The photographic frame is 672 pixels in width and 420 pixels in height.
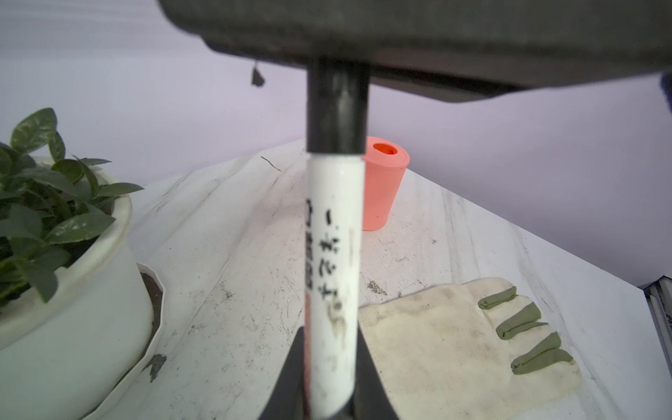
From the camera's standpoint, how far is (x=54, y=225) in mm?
127

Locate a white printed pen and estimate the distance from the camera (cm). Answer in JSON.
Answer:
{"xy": [334, 254], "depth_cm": 4.9}

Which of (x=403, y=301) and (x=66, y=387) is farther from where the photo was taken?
(x=403, y=301)

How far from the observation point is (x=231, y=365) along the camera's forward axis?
0.23 metres

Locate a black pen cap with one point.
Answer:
[336,109]

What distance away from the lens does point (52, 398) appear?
0.501 feet

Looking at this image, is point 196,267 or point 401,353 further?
point 196,267

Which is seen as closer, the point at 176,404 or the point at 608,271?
the point at 176,404

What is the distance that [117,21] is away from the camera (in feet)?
0.96

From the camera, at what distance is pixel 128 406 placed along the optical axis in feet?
0.64

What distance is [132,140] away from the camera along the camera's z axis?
361 mm

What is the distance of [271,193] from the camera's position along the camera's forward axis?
1.430ft

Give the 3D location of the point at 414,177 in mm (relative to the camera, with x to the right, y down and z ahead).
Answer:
(203, -65, 566)

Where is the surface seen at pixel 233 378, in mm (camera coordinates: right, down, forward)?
(-90, 150, 221)

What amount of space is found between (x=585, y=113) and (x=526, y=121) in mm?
79

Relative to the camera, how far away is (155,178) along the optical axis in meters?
0.41

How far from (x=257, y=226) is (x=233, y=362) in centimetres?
18.0

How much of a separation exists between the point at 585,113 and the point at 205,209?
0.66 meters

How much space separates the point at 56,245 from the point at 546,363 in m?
0.45
